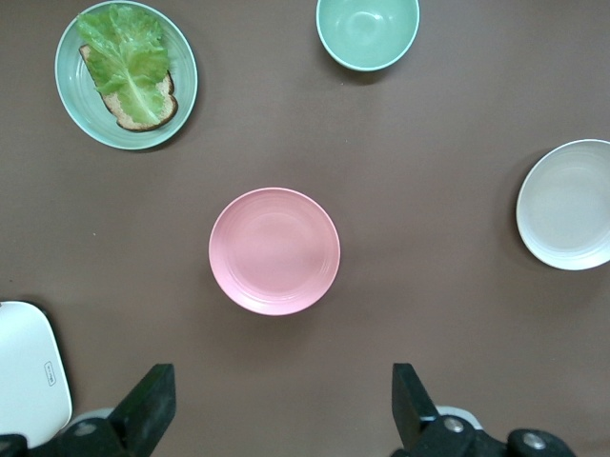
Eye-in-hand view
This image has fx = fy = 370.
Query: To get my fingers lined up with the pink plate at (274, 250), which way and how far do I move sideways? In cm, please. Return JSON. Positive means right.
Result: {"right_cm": -4.2}
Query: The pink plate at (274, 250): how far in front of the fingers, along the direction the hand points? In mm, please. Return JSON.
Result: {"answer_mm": 419}
